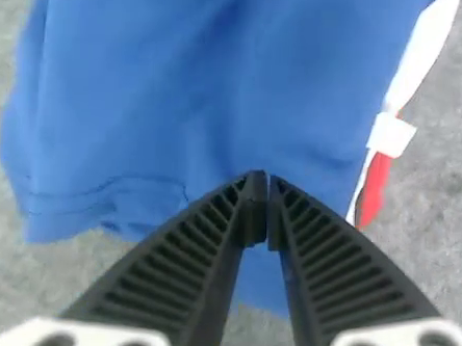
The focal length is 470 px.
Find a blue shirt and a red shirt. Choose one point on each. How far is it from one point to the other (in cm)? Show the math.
Blue shirt: pixel (226, 36), depth ≈ 19.0 cm
Red shirt: pixel (370, 187), depth ≈ 21.9 cm
Difference in the image plane ≈ 9.1 cm
Depth difference = 21.9 - 19.0 = 2.9 cm
Total distance = sqrt(difference in the image plane^2 + depth difference^2) = sqrt(9.1^2 + 2.9^2) = 9.6 cm
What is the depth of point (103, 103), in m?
0.18
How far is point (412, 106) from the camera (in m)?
0.26
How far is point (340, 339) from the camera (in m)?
0.08
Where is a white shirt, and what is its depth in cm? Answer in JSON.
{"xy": [428, 36], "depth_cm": 18.4}
